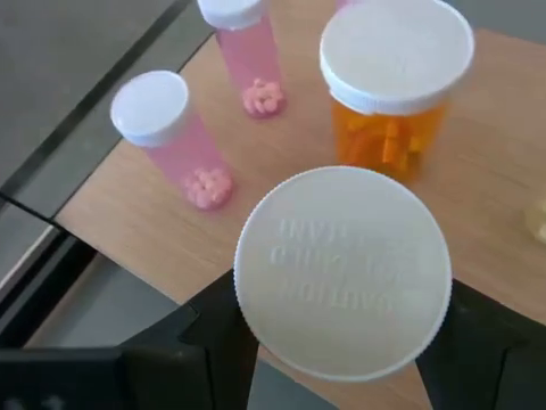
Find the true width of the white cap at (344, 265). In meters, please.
around 0.045 meters
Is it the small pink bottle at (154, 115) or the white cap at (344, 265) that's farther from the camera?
the small pink bottle
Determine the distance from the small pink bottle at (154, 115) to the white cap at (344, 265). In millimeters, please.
around 78 millimeters
